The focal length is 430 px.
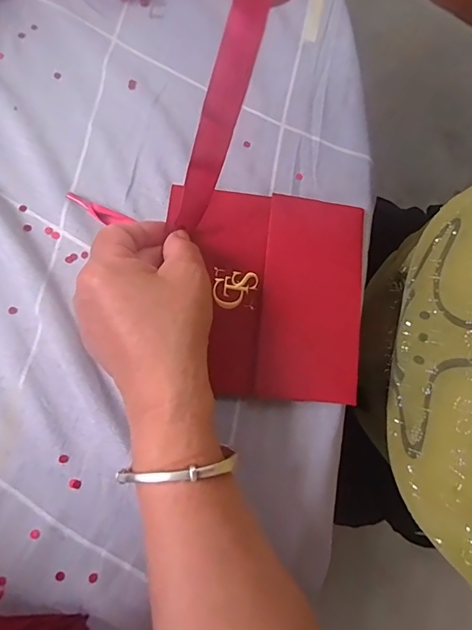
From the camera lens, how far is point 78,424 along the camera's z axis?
29.2cm

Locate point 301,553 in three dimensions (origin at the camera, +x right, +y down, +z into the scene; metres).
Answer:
(0.042, 0.148, 0.277)

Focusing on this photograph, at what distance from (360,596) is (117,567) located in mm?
998

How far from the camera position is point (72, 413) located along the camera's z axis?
11.53 inches

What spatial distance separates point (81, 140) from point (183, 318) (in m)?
0.19

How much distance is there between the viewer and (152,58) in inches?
13.27

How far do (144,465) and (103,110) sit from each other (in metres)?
0.26

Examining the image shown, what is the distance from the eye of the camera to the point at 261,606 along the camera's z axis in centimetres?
21.7

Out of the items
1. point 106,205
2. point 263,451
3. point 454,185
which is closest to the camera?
point 263,451

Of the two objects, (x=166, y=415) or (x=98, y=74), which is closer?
(x=166, y=415)

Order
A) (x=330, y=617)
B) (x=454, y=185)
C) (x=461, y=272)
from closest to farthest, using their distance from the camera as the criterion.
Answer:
1. (x=461, y=272)
2. (x=330, y=617)
3. (x=454, y=185)

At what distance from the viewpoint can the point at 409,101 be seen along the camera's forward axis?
3.552ft

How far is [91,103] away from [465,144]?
3.865ft

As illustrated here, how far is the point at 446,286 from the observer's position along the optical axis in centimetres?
26.7

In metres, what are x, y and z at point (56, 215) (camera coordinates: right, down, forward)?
(-0.128, -0.073, 0.315)

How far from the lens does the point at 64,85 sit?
0.33 metres

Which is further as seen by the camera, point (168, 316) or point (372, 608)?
point (372, 608)

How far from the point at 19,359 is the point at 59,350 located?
0.03 meters

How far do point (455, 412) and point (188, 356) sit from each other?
166mm

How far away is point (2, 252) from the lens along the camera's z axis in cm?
31.2

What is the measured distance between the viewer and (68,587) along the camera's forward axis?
275 mm

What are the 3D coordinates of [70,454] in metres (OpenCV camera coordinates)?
(-0.104, 0.087, 0.289)

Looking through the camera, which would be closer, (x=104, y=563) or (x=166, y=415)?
(x=166, y=415)
